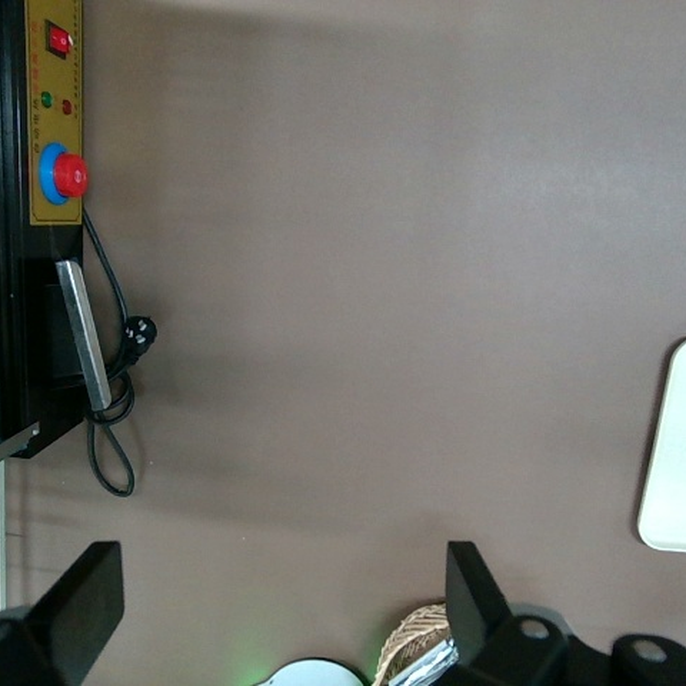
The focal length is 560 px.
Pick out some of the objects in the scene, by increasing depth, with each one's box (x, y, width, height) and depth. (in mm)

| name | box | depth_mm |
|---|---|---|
| black power cord | [83, 212, 74, 285] | 580 |
| wicker basket | [373, 603, 77, 83] | 637 |

